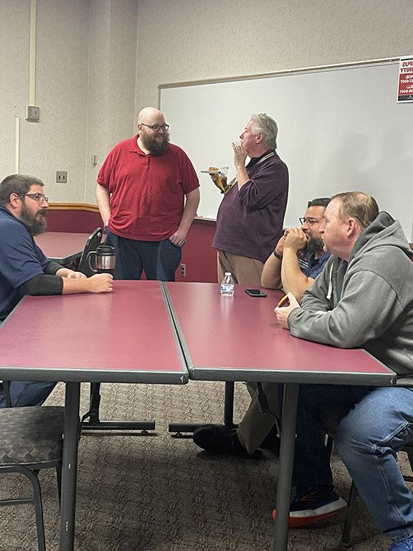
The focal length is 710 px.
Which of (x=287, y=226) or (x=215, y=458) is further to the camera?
(x=287, y=226)

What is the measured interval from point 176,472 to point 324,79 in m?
2.81

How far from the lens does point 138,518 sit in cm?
254

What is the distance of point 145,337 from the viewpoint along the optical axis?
86.0 inches

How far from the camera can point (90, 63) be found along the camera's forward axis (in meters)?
6.50

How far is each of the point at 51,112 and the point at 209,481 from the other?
4.46m

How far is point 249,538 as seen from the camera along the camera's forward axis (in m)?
2.44

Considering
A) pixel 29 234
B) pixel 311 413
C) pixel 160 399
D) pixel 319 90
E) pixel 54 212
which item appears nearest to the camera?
pixel 311 413

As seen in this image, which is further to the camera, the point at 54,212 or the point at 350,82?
the point at 54,212

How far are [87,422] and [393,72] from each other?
2.63 metres

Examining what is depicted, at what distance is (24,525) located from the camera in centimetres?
243

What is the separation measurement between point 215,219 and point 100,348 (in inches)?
143

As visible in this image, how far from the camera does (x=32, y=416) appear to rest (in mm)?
2219

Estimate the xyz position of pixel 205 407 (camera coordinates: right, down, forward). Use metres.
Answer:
(-0.01, 0.72, 3.85)

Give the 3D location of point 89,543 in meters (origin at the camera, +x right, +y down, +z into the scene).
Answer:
(-0.39, 0.88, 2.34)

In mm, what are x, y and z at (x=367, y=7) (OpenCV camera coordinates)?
(986, -1640, 4352)

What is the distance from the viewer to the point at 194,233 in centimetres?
583

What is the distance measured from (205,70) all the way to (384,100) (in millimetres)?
1900

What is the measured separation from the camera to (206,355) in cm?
200

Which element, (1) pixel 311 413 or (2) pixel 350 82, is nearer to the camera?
(1) pixel 311 413

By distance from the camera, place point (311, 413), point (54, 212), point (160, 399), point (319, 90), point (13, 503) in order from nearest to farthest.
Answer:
point (13, 503) < point (311, 413) < point (160, 399) < point (319, 90) < point (54, 212)

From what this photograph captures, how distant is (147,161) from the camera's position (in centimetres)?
443

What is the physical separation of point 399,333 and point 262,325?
48 centimetres
